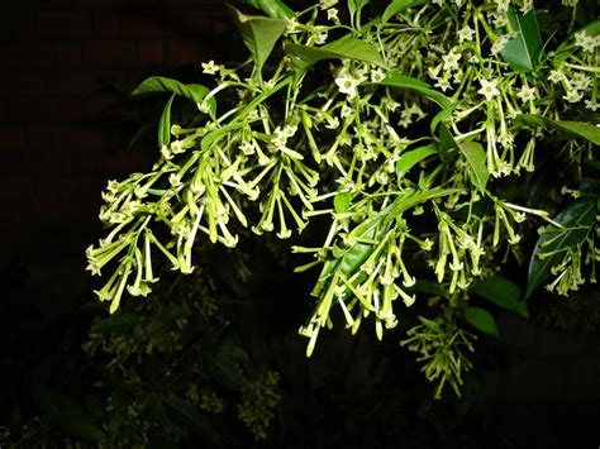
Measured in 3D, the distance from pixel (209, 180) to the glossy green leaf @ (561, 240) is 41.0 cm.
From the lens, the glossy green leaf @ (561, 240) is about 103.7 cm away.
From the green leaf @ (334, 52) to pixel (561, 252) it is 40.6 cm.
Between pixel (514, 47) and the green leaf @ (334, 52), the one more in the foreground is the green leaf @ (334, 52).
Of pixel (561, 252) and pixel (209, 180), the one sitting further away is pixel (561, 252).
